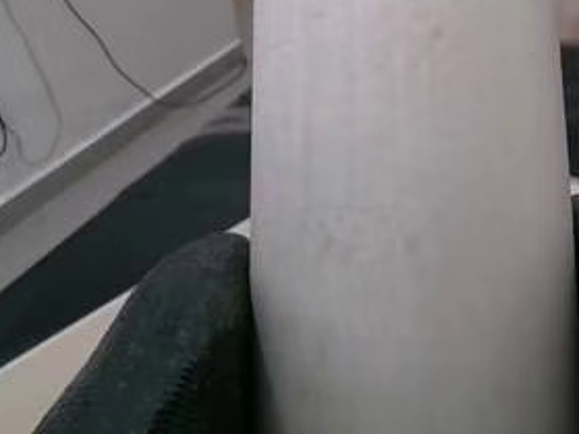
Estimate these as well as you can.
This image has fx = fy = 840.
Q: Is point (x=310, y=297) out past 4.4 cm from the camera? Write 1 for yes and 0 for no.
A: 1
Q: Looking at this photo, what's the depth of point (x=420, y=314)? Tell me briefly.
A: Point (x=420, y=314) sits about 7.2 cm away.
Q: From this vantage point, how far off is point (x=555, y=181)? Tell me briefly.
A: I'd say 7.9 cm.
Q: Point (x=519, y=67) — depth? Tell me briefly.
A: I'd estimate 7.8 cm.
